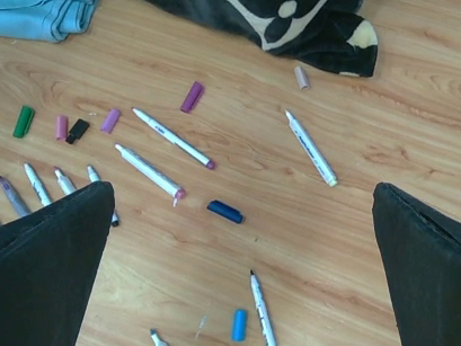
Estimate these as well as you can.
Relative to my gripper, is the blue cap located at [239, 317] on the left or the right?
Left!
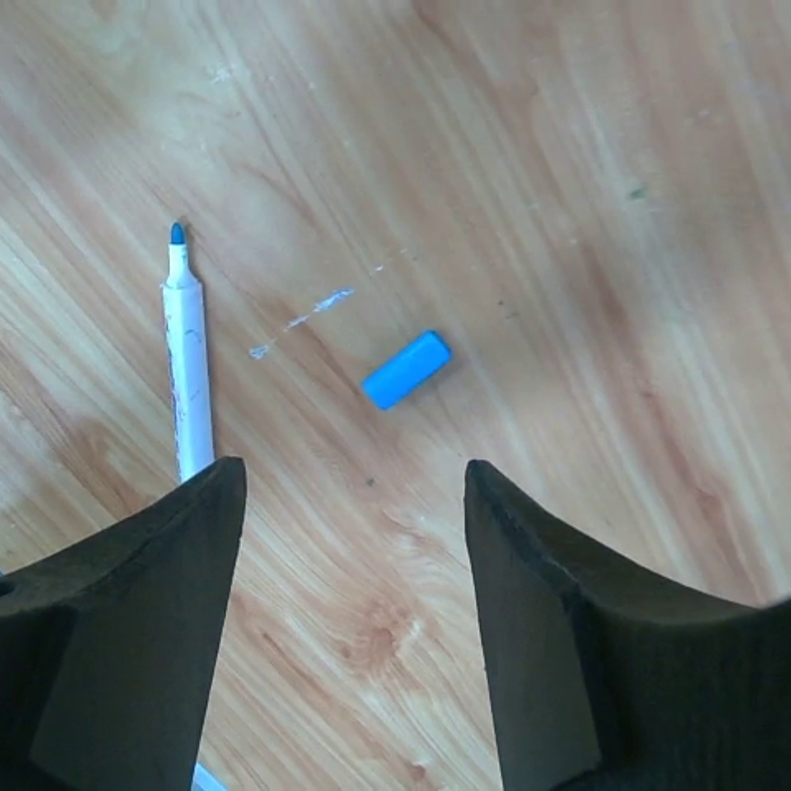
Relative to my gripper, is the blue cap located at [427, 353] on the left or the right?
Right!
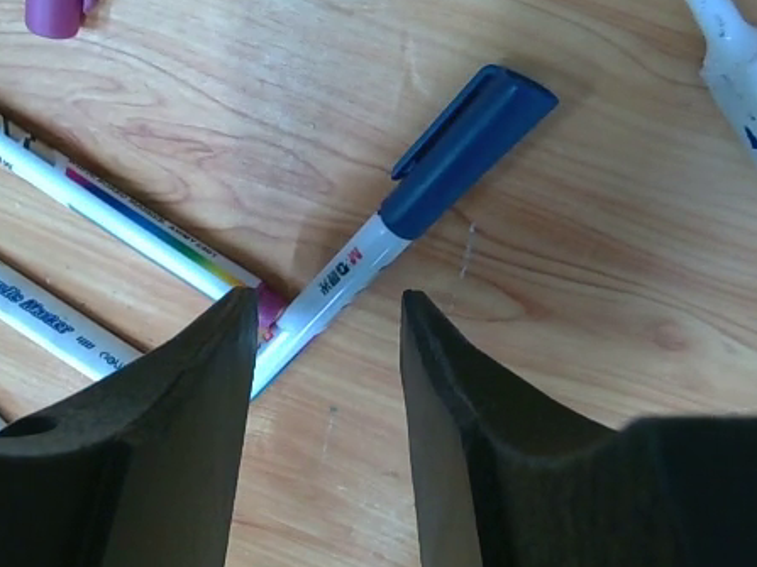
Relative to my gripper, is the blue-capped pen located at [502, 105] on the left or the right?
Right!
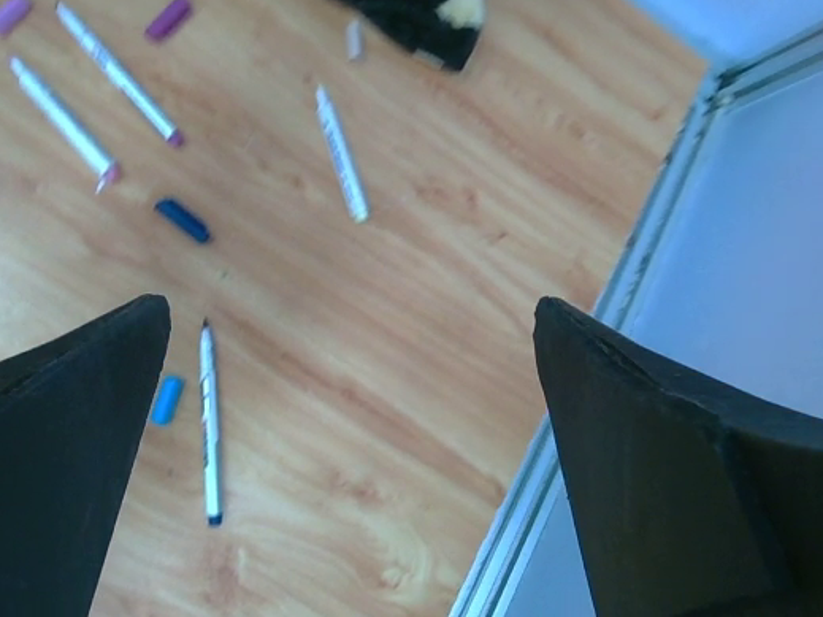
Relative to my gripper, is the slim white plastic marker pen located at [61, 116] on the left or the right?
Left!
